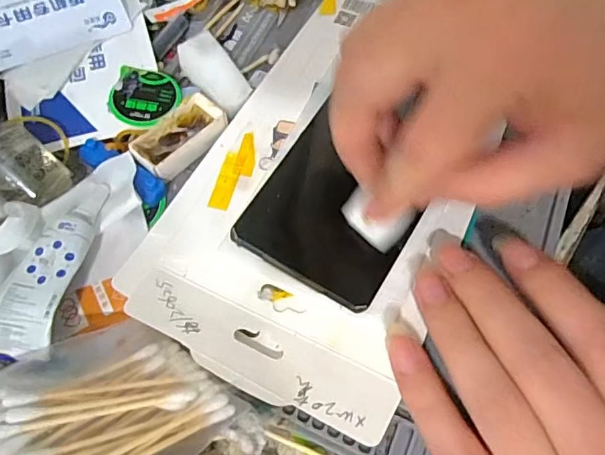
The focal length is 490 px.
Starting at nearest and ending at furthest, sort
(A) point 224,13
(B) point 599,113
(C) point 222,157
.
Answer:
(B) point 599,113 < (C) point 222,157 < (A) point 224,13

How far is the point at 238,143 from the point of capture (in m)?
0.251

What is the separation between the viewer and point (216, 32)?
0.298m

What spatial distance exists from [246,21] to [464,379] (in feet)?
0.784

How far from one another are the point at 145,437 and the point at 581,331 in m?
0.157

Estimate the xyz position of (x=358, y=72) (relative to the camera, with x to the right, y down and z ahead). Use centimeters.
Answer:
(2.0, -5.5, 17.6)

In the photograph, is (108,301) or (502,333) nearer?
(502,333)

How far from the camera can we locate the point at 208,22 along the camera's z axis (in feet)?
0.986

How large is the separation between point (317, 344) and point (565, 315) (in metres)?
0.092

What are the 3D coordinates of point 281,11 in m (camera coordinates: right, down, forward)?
(-0.013, -0.134, 0.308)

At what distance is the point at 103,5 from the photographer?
0.278 metres

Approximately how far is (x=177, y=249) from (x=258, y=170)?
55 mm

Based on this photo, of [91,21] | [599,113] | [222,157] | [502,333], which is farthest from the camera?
[91,21]

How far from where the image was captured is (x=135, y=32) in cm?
28.4

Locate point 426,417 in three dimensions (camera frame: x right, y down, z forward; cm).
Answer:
(4.5, 6.9, 18.2)

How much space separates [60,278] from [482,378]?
0.167m

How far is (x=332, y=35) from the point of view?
281 mm

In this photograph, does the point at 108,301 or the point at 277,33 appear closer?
the point at 108,301

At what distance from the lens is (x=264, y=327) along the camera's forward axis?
0.210m

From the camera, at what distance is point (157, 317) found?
0.204 meters

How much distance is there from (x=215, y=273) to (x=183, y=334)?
33 millimetres

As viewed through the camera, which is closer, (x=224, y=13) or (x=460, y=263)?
(x=460, y=263)

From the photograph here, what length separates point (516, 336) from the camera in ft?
0.577
